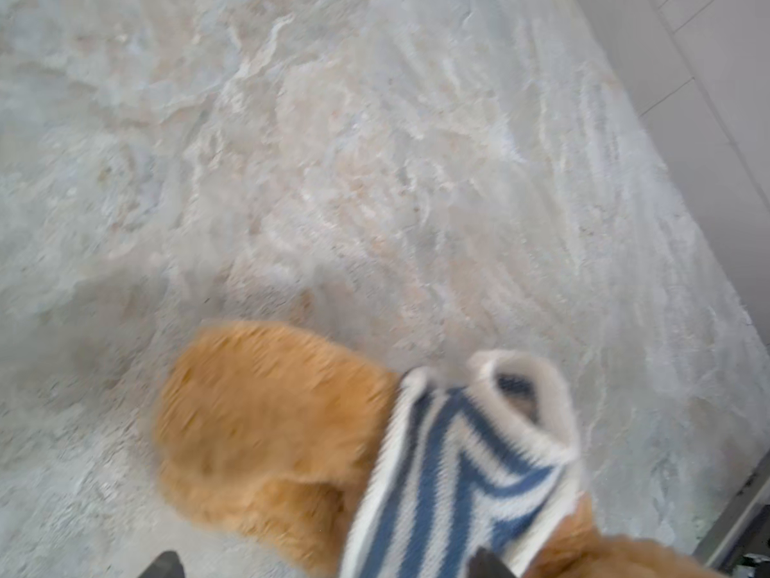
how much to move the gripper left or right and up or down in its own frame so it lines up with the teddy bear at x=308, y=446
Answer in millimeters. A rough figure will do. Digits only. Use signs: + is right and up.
(-5, -37)
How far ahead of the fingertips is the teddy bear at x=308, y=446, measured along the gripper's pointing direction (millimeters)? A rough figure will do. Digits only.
81
